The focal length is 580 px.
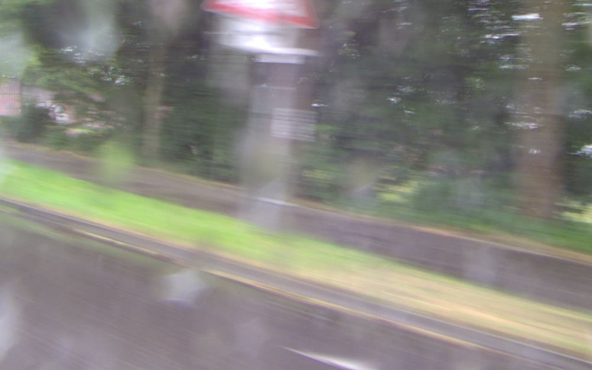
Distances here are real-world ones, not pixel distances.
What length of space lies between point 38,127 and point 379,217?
1728cm

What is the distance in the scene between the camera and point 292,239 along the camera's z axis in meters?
8.77

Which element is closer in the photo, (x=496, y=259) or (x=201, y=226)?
(x=201, y=226)

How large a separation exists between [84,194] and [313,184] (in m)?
5.59

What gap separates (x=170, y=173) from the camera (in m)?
17.9

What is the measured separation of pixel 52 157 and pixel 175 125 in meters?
5.98

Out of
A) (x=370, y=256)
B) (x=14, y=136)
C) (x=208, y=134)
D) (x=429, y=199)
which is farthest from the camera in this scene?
(x=14, y=136)

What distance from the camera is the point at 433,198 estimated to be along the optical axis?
12.6 m

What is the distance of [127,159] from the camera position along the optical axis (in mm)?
19583

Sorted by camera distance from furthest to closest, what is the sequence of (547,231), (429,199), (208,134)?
(208,134), (429,199), (547,231)

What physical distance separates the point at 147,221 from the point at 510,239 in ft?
21.8

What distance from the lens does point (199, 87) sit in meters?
17.5

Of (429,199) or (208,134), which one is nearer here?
(429,199)

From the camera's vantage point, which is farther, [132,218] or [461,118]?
[461,118]

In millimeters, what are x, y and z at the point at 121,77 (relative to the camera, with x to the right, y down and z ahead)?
(-6836, -4073, 22956)

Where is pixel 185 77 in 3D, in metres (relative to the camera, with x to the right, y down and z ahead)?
(-3.58, -3.34, 18.85)

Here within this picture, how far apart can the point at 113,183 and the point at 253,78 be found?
4438mm

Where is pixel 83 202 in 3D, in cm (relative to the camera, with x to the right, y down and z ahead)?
(-334, 25, 938)

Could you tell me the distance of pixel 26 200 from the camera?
9.37 m

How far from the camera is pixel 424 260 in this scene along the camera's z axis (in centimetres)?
885

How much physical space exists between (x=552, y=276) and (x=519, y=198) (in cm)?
307

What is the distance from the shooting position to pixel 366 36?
67.6 feet

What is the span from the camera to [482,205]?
475 inches
